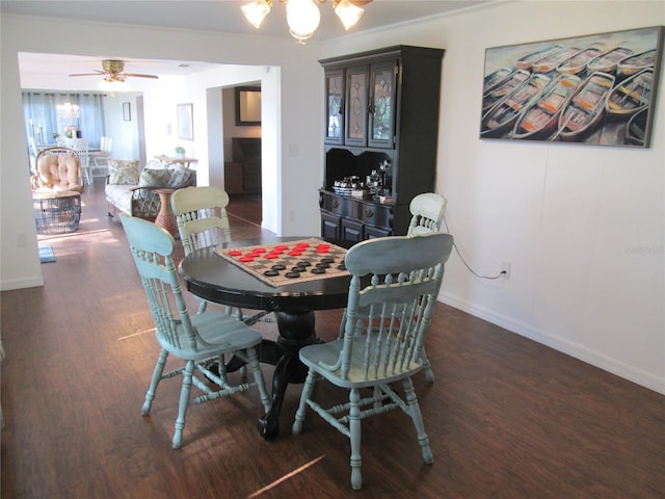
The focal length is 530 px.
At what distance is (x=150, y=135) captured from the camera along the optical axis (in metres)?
11.4

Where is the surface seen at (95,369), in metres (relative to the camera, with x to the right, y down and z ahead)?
(-1.34, 0.68, 3.01)

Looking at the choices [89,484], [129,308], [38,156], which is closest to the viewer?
[89,484]

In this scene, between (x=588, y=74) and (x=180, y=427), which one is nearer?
(x=180, y=427)

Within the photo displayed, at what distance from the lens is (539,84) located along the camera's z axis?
3.31 metres

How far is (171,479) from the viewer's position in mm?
2102

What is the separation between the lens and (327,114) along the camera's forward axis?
4.72m

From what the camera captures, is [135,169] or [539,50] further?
[135,169]

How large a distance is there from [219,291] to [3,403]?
1.35 metres

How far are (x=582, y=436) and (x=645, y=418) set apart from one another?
0.42 metres

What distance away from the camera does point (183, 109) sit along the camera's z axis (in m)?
9.70

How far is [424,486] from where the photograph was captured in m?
2.10

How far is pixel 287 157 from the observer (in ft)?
18.5

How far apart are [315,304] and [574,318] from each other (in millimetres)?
1938

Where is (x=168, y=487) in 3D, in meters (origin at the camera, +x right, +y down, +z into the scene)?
(-0.63, 0.92, 2.06)

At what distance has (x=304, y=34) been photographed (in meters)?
2.31

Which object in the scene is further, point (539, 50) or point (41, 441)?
point (539, 50)

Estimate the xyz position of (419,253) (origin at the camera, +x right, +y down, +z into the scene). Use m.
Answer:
(0.32, 0.01, 1.95)

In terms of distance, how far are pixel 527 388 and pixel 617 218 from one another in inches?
42.9

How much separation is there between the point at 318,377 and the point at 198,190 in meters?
1.41

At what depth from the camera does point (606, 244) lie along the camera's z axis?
309 cm

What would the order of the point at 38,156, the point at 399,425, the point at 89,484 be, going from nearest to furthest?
the point at 89,484, the point at 399,425, the point at 38,156

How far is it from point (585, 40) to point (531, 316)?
174 centimetres
